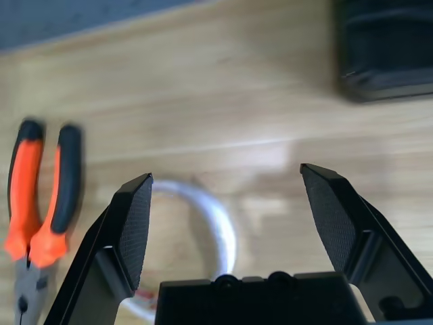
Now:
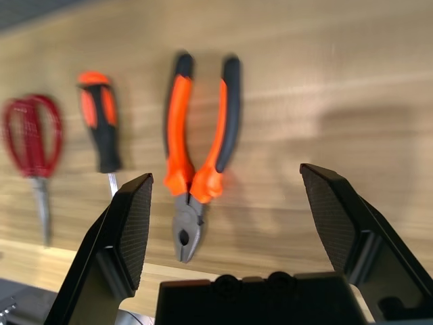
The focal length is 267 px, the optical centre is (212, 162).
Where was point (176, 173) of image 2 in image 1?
[16, 235]
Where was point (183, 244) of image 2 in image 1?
[22, 311]
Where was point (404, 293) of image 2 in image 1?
on the gripper
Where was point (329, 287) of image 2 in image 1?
on the gripper
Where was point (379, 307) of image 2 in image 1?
on the gripper
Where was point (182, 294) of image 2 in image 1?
on the gripper
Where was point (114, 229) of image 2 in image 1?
on the gripper
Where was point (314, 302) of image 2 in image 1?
on the gripper
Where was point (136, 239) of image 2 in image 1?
on the gripper
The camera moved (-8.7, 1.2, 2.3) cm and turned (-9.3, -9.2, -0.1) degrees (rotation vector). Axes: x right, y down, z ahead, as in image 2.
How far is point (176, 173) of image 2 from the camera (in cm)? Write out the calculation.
In image 1: (16, 235)
Lens distortion: small
With the camera's turn undone = (16, 235) rotated by (9.3, 9.2, 0.1) degrees = (80, 185)
Parallax in x = 80 − 176 = -96 px
Pixels from centre = 80 − 212 = -132 px
Depth = (focal length × move right − pixels from centre × move ahead) ÷ parallax = (267 × (-8.7) − (-132) × 2.3) ÷ (-96) = (-2322.9 − (-303.6)) ÷ (-96) = -2019.3 ÷ (-96) = 21.0 cm
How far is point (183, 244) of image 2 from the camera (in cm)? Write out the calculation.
In image 1: (22, 311)
Lens distortion: small
With the camera's turn undone = (22, 311) rotated by (9.3, 9.2, 0.1) degrees = (90, 248)
Parallax in x = 90 − 183 = -93 px
Pixels from centre = 90 − 212 = -122 px
Depth = (focal length × move right − pixels from centre × move ahead) ÷ parallax = (267 × (-8.7) − (-122) × 2.3) ÷ (-93) = (-2322.9 − (-280.6)) ÷ (-93) = -2042.3 ÷ (-93) = 22.0 cm
